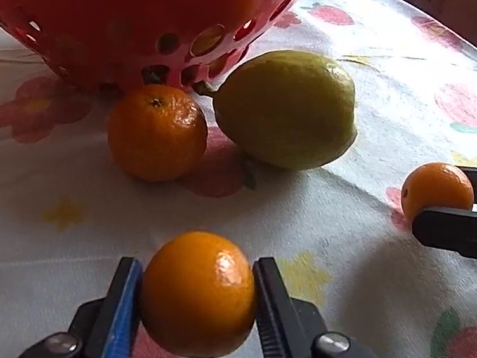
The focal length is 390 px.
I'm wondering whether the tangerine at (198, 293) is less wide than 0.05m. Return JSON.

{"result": true}

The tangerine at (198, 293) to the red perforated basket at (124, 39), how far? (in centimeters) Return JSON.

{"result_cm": 11.4}

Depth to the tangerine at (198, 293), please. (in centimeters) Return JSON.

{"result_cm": 9.7}

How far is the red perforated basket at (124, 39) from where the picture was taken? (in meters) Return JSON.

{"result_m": 0.162}

